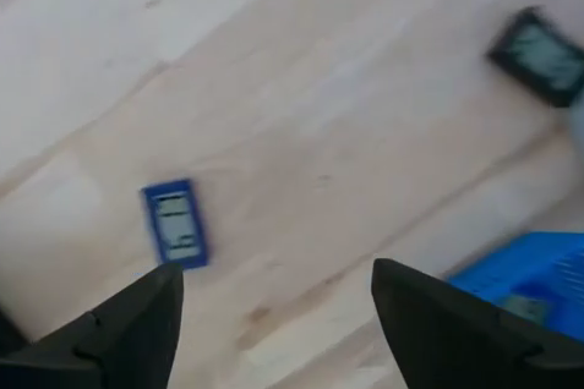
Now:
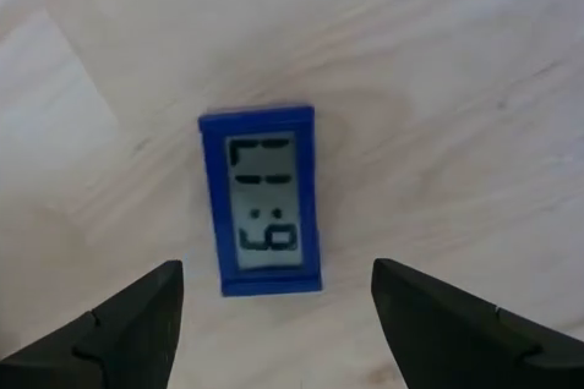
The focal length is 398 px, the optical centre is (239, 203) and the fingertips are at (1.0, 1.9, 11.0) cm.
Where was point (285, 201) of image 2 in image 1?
[186, 223]
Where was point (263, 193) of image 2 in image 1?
[175, 221]
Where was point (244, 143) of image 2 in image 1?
[162, 199]
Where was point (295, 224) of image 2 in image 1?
[194, 234]
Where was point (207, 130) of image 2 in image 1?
[143, 194]
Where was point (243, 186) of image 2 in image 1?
[165, 218]
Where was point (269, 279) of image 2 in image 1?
[183, 263]
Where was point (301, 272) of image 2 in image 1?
[198, 258]
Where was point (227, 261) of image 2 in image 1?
[163, 257]
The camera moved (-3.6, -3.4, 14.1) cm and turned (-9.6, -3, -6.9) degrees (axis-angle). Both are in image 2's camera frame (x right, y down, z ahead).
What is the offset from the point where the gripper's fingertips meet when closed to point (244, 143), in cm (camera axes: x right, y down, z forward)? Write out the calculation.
Same point in image 1: (162, 199)
Lens distortion: small
With the camera's turn undone = (162, 199) rotated by (9.6, 3, 6.9) degrees = (187, 124)
Disparity in x = 187 - 244 = -57 px
Pixels from centre = 187 - 239 = -52 px
Depth = (focal length · move right - pixels from centre · move ahead) / disparity = (398 · (-3.6) - (-52) · 14.1) / (-57) = (-1432.8 - (-733.2)) / (-57) = -699.6 / (-57) = 12.3 cm
Right of the camera = (x - centre x) · depth / focal length = (244 - 239) · 12.3 / 398 = 0.2 cm
Down from the camera = (y - centre y) · depth / focal length = (143 - 203) · 12.3 / 398 = -1.9 cm
Offset = (right, down, depth) - fingertips = (0.2, -1.9, 12.3) - (1.0, 1.9, 11.0) = (-0.8, -3.8, 1.3) cm
Is that point where the fingertips would close? no
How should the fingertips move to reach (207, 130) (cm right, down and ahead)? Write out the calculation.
Same point in image 1: (143, 194)
Lens distortion: small
With the camera's turn undone = (143, 194) rotated by (9.6, 3, 6.9) degrees = (169, 117)
Disparity in x = 169 - 207 = -38 px
Pixels from centre = 169 - 239 = -70 px
Depth = (focal length · move right - pixels from centre · move ahead) / disparity = (398 · (-3.6) - (-70) · 14.1) / (-38) = (-1432.8 - (-987)) / (-38) = -445.8 / (-38) = 11.7 cm
Right of the camera = (x - centre x) · depth / focal length = (207 - 239) · 11.7 / 398 = -0.9 cm
Down from the camera = (y - centre y) · depth / focal length = (130 - 203) · 11.7 / 398 = -2.1 cm
Offset = (right, down, depth) - fingertips = (-0.9, -2.1, 11.7) - (1.0, 1.9, 11.0) = (-1.9, -4.0, 0.7) cm
Is that point where the fingertips would close? no
